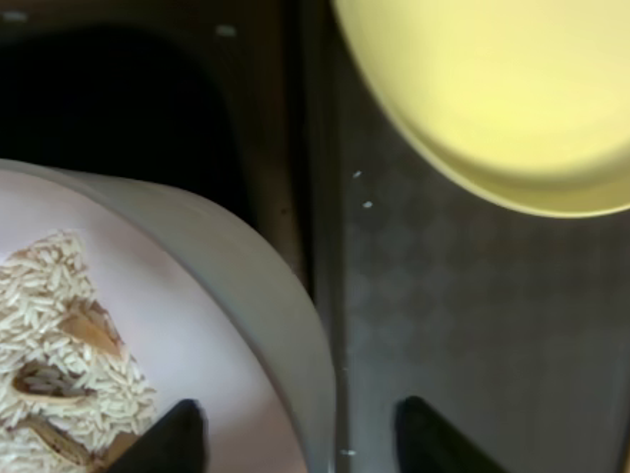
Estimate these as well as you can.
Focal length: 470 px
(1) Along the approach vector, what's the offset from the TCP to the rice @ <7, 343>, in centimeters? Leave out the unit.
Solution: 2.7
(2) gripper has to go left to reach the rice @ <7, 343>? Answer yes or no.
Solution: yes
